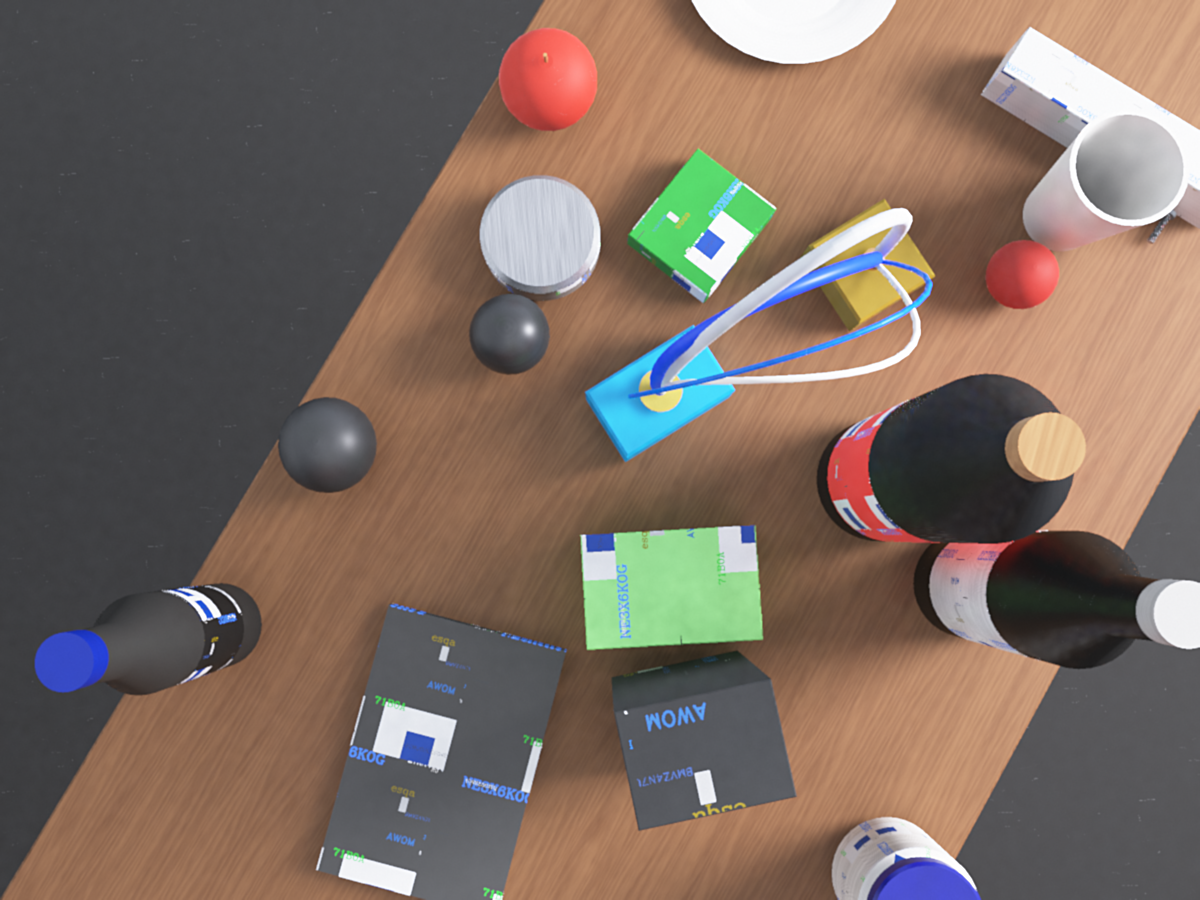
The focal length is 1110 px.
Q1. Measured from the camera, is the can at pixel (540, 237) farther than the bottle at pixel (953, 465)? Format: JSON
A1. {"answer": true}

Q2. Figure out whether the ball at pixel (1022, 274) or the point at (1126, 665) is nearer the camera. Format: JSON
A2. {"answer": "ball at pixel (1022, 274)"}

Q3. Of the bolt at pixel (1161, 226) and the point at (871, 261), which is a longer way from the camera? Format: JSON
A3. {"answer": "bolt at pixel (1161, 226)"}

Q4. The point at (724, 202) and the point at (231, 362): which of them is farther from the lens? Format: JSON
A4. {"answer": "point at (231, 362)"}

